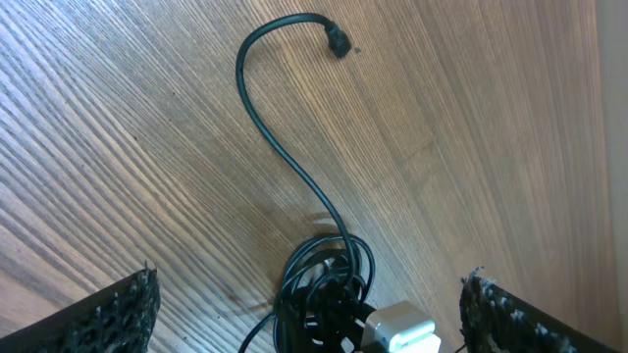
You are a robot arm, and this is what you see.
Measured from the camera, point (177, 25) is 0.216 metres away.
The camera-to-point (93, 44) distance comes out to 0.200 metres.
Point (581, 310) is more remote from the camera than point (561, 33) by 0.256 metres.
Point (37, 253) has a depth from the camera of 0.220 metres.
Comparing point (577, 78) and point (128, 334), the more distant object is point (577, 78).
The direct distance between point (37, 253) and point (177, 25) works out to 0.186 metres.
